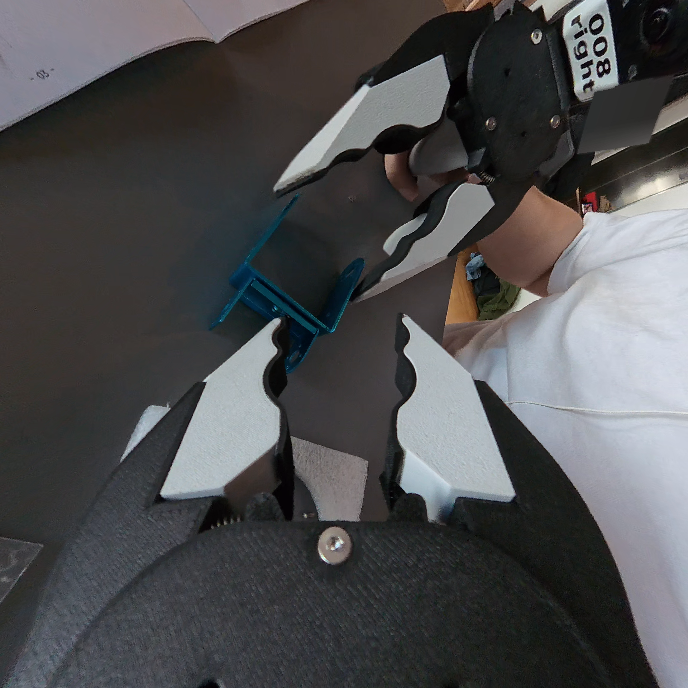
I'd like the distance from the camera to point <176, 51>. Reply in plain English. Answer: 152 mm or so.
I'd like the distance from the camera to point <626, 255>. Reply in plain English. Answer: 241 mm or so.
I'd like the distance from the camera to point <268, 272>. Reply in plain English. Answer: 164 mm or so.
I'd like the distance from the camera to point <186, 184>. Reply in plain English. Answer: 144 mm or so.
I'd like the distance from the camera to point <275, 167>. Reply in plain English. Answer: 180 mm or so.
